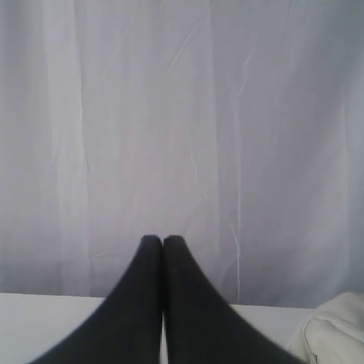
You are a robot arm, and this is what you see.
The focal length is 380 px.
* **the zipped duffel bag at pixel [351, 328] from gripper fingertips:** 25 cm.
